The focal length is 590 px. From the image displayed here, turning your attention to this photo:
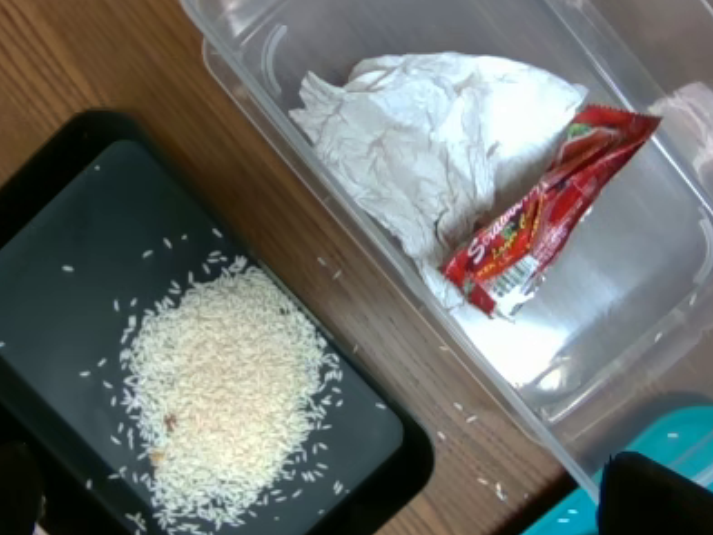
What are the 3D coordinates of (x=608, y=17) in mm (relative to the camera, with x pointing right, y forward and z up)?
(146, 349, 145)

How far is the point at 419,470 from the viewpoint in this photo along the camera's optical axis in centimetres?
35.0

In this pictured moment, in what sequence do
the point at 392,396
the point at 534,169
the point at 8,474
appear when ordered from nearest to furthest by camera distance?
the point at 8,474 → the point at 534,169 → the point at 392,396

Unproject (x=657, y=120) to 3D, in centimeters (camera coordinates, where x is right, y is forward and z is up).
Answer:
(15.1, 30.4, 7.4)

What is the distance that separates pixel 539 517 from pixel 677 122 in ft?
0.814

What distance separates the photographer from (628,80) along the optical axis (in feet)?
1.155

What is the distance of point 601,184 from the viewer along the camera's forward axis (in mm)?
323

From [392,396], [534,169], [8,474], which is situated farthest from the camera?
[392,396]

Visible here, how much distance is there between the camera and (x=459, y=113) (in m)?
0.314

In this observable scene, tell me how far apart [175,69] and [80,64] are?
2.15 inches

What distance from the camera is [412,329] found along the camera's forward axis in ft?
1.170

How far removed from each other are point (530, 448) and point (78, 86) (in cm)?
34.6

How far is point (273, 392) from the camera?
34.4cm

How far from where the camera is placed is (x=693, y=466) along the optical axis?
27.0 centimetres

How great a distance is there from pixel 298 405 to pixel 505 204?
0.542 ft

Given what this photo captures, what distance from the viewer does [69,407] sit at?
339 mm

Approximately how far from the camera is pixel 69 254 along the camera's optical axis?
0.333 metres

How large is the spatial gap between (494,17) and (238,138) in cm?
16.5

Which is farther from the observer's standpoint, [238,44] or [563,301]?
[563,301]

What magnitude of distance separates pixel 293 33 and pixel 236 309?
16.2 centimetres

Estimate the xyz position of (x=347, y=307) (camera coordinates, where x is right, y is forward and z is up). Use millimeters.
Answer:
(-6, 352, -24)

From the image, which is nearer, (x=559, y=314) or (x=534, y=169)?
(x=534, y=169)
